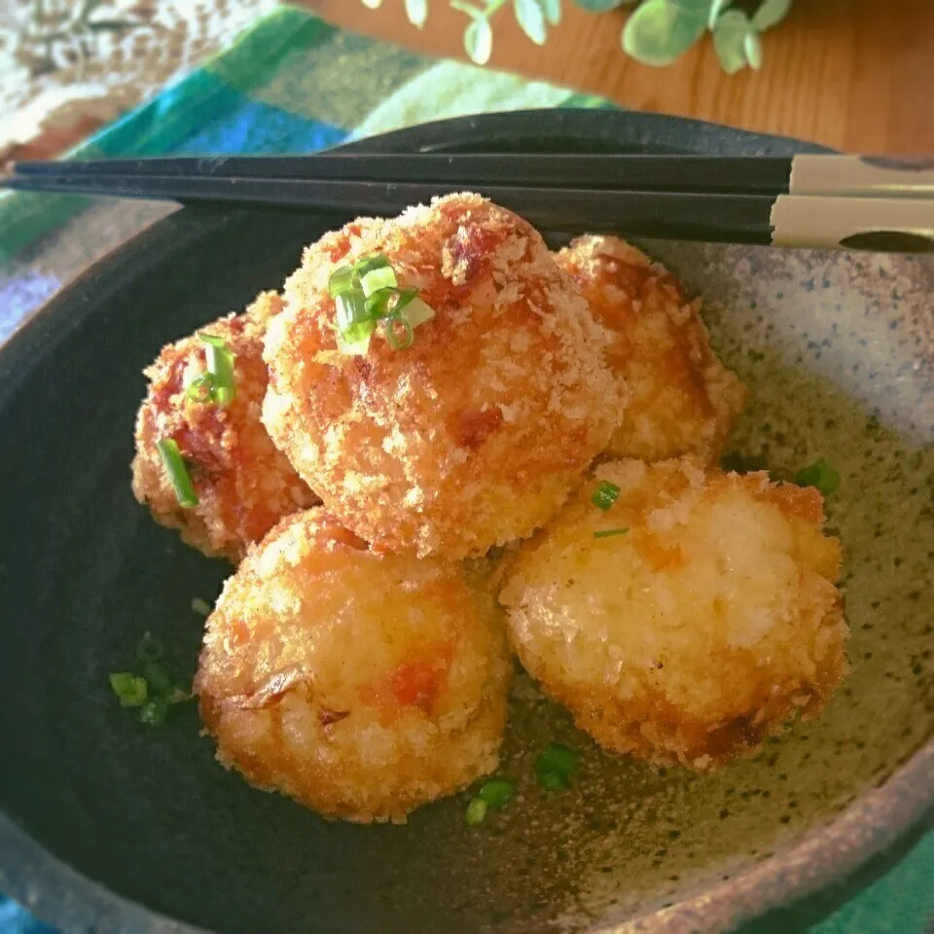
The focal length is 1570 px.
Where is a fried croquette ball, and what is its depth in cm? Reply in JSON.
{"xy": [444, 390], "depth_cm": 25.1}
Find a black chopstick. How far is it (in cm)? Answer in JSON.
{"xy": [465, 170], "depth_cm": 28.8}
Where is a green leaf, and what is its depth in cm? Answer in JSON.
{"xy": [732, 40], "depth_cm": 39.8}
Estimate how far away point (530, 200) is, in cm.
27.9
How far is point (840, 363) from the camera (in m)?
0.274
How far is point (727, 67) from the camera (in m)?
0.403
